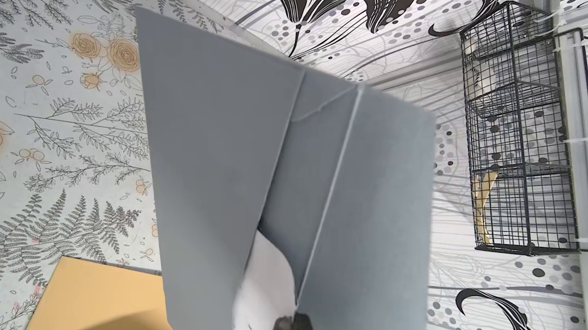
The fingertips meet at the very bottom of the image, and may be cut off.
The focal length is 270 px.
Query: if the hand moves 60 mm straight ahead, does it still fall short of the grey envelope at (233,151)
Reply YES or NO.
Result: NO
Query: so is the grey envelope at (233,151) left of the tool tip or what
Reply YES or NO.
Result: YES
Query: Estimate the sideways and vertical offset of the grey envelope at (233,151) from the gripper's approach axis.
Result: left by 21 mm / up by 49 mm
